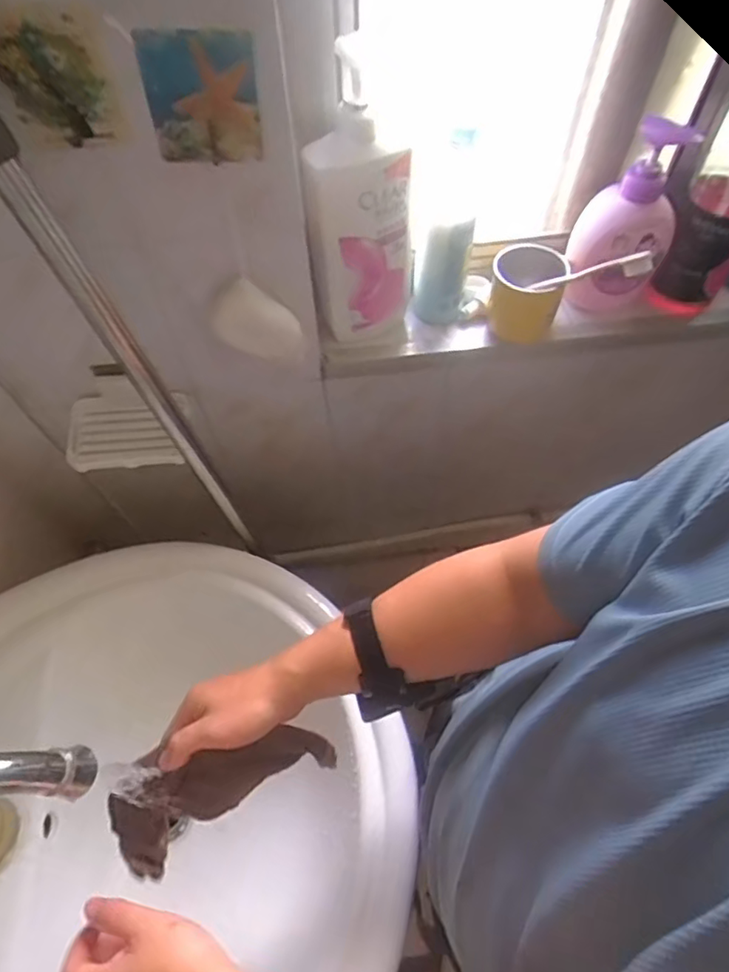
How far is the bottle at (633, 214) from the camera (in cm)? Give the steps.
Endpoints: (687, 125), (576, 310)
Actual span ~ 22.8 cm
Span in pixels = sqrt((687 - 576)**2 + (310 - 125)**2) = 216 px
Focal length ~ 580 px
Distance = focal length * actual span / span in pixels = 580 * 22.8 / 216 = 61.2 cm
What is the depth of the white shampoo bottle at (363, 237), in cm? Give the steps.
Endpoints: (355, 105), (355, 344)
Actual span ~ 24.6 cm
Span in pixels = 344 - 105 = 239 px
Distance = focal length * actual span / span in pixels = 580 * 24.6 / 239 = 59.7 cm
